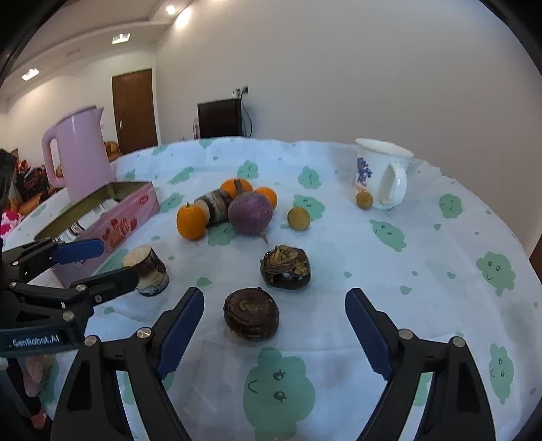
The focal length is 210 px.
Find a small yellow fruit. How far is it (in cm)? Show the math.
Location: (298, 216)
Edge pixels: (287, 218), (310, 218)
Size in the image = 310 − 287 = 23 px
Actual size ≈ 2.7 cm
Distance = focal length × actual size ÷ size in the image = 210 × 2.7 ÷ 23 = 24.7 cm
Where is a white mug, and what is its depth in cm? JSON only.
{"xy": [382, 163], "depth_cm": 25.7}
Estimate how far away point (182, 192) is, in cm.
34.2
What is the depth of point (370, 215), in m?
0.279
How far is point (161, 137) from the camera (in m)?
3.464
